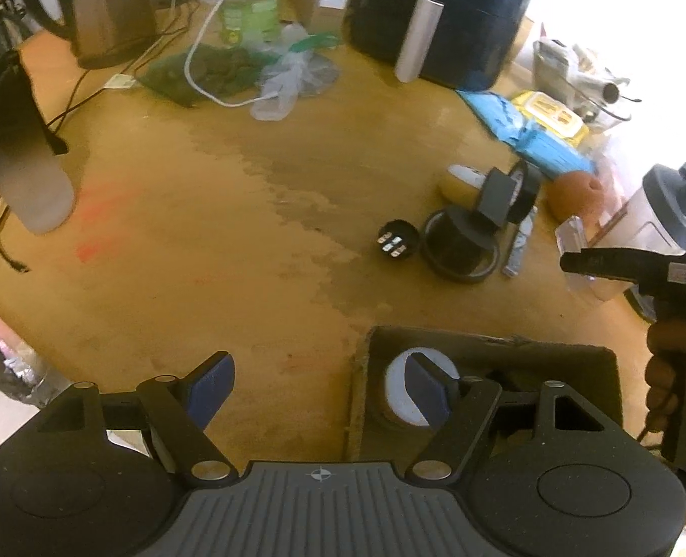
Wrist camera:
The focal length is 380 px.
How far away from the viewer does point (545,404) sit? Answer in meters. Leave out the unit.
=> 0.080
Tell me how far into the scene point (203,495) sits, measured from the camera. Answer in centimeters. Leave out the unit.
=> 5.3
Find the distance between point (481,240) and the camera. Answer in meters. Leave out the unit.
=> 0.317
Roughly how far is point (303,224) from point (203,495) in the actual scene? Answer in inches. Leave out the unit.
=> 12.4
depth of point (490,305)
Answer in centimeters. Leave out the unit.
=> 35.2
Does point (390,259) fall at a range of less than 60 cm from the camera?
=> yes
